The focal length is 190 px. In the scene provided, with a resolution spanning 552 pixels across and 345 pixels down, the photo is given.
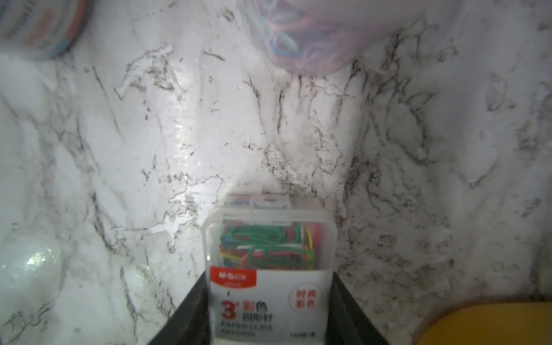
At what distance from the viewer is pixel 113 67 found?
85 millimetres

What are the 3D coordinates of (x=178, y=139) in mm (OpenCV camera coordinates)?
(-43, -13, 91)

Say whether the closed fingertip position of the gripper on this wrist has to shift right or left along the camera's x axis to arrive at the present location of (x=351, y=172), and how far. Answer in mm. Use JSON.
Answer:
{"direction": "right", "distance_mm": 40}

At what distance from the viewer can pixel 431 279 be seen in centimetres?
10.6

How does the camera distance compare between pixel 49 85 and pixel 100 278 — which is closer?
pixel 49 85

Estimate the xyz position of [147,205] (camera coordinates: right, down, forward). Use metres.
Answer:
(-0.061, 0.018, 0.098)

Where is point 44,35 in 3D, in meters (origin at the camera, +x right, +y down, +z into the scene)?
(-0.085, -0.047, 0.073)

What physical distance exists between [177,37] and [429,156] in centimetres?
12.6

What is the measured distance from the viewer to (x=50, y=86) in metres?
0.09

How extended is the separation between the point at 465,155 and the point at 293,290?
0.10 m

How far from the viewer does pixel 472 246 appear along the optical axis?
0.10 meters

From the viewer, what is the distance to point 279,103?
88mm

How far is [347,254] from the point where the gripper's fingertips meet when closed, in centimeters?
4.3

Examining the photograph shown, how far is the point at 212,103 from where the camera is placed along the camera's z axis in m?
0.09

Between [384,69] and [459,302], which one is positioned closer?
[384,69]

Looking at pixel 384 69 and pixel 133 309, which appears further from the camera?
pixel 133 309

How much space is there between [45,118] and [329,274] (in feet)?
0.46

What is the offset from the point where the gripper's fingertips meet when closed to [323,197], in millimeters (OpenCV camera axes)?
(27, -37, 2)

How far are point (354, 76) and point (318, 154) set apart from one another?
0.117ft

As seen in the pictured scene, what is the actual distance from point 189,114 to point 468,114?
0.13 m

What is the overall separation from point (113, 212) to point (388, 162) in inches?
5.47

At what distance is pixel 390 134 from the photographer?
91 millimetres

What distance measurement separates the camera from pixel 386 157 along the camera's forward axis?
9.3 centimetres

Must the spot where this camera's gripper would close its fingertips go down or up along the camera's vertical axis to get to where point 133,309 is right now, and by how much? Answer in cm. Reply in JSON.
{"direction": "down", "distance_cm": 2.6}

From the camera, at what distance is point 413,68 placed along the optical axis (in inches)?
3.34
